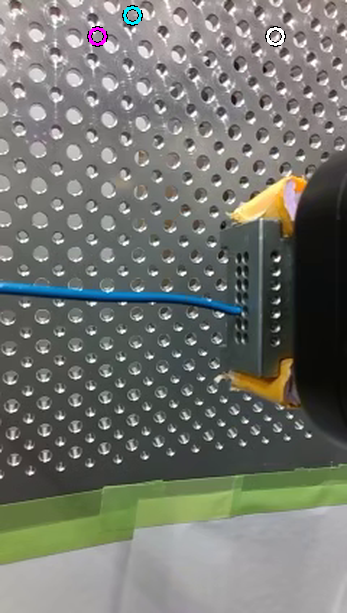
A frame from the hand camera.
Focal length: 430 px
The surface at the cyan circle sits 248 mm from the camera.
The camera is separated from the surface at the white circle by 277 mm.
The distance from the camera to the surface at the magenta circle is 245 mm.
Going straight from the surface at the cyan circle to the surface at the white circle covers 92 mm.
